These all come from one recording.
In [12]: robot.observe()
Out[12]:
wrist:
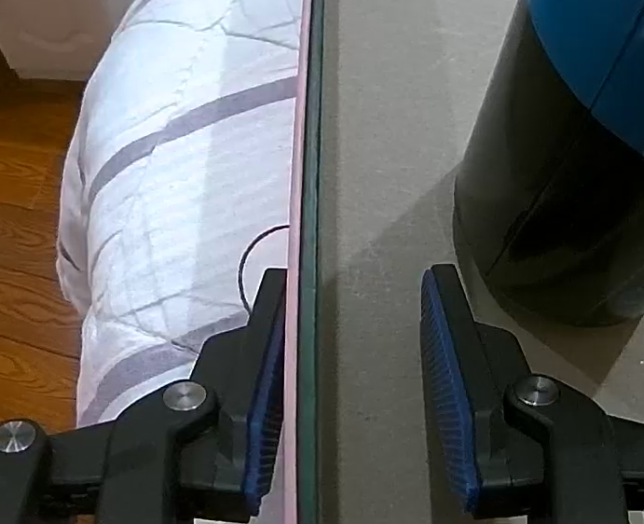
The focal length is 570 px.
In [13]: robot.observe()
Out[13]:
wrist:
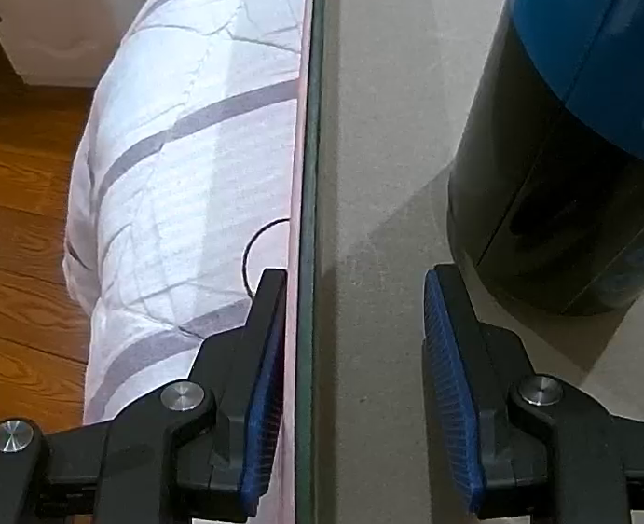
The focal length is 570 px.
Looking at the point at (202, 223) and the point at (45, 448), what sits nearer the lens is the point at (45, 448).
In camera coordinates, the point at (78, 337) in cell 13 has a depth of 852mm.
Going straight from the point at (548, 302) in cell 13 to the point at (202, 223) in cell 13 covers 89mm.
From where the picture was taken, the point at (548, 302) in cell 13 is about 130mm away.
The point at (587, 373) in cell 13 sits 132mm from the camera.
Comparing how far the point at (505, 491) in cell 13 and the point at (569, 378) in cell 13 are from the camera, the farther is the point at (569, 378) in cell 13.
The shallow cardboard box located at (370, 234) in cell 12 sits 142mm from the camera.
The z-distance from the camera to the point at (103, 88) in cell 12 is 174mm.
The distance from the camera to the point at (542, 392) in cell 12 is 80mm.
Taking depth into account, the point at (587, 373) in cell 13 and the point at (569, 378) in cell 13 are 5mm apart.
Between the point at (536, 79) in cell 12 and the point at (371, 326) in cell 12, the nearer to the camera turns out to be the point at (536, 79) in cell 12.
